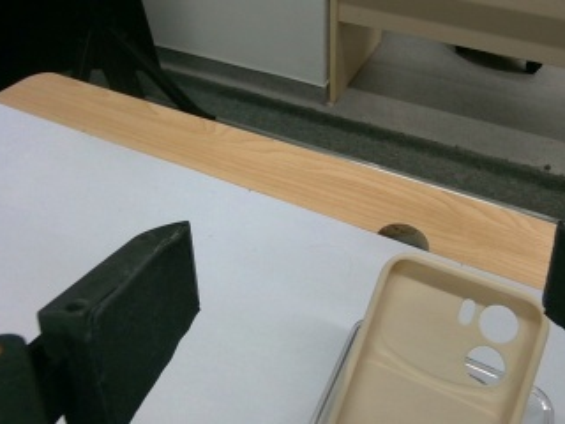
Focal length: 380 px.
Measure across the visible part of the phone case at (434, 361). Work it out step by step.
Physical size ~ 8.1 cm
Edges: (358, 334), (528, 394)
Size in pixels = sqrt((528 - 358)**2 + (394 - 334)**2) = 180 px
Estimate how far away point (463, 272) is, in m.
0.186
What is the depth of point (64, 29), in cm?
125.4
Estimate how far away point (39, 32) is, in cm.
120.1
